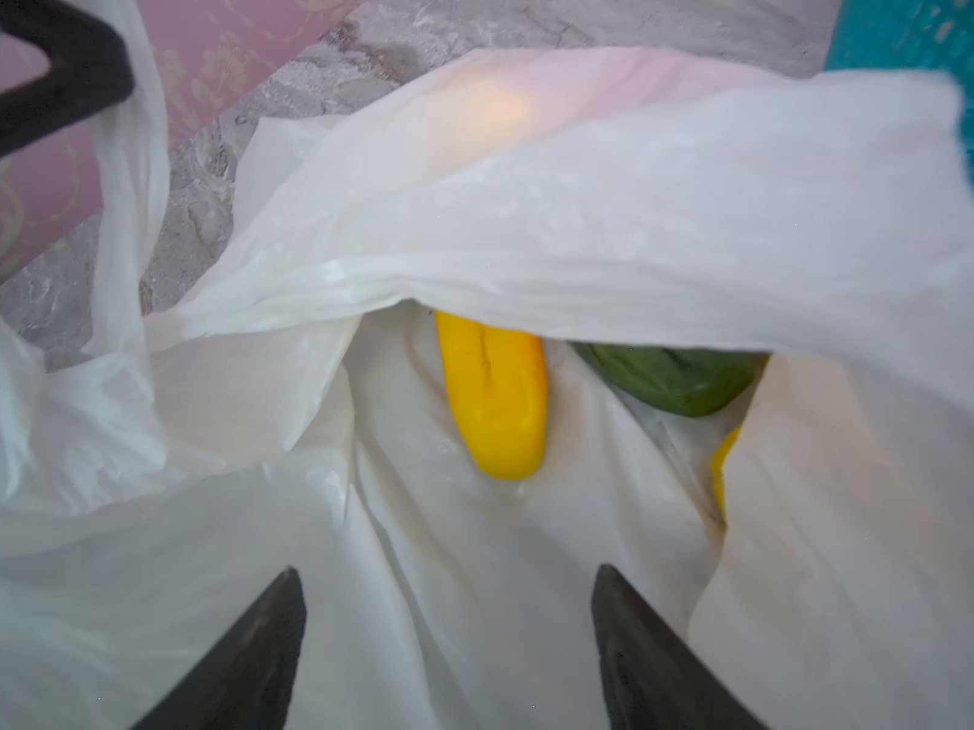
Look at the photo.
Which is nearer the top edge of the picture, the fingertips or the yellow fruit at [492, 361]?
the yellow fruit at [492, 361]
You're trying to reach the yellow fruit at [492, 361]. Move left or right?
right
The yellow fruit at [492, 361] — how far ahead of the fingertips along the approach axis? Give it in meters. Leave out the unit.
0.101
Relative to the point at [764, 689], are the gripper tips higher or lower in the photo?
higher
